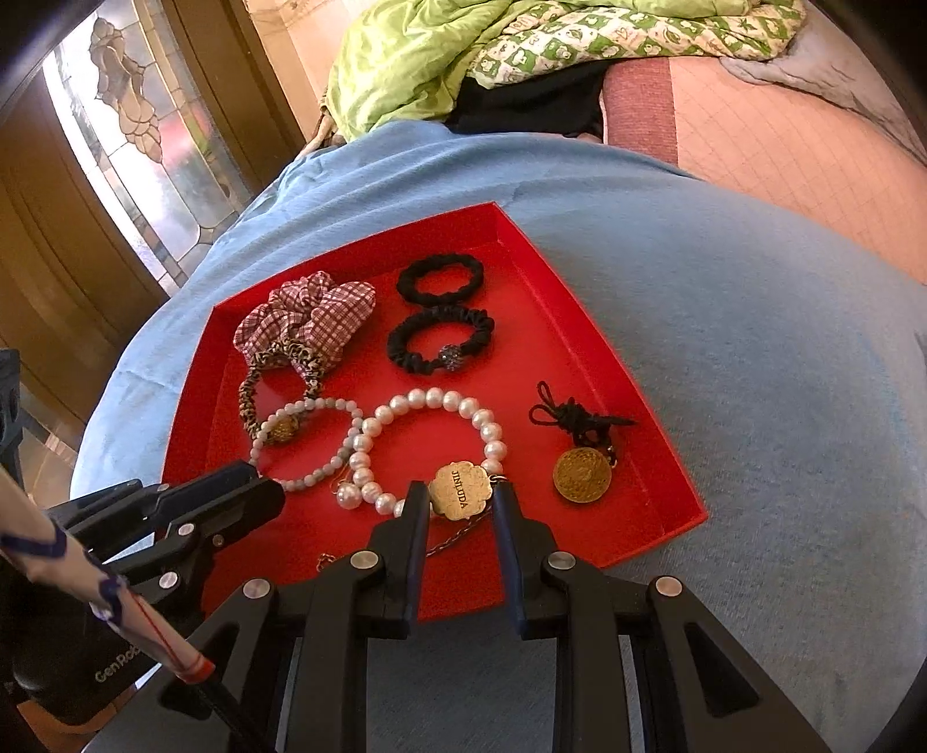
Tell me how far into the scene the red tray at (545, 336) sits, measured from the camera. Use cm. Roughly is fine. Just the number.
19
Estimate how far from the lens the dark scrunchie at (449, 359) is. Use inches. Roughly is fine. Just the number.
7
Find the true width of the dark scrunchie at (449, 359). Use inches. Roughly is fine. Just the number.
2
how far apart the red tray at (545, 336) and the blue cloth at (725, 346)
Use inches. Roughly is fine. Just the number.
4
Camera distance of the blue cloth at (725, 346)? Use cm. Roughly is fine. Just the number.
16
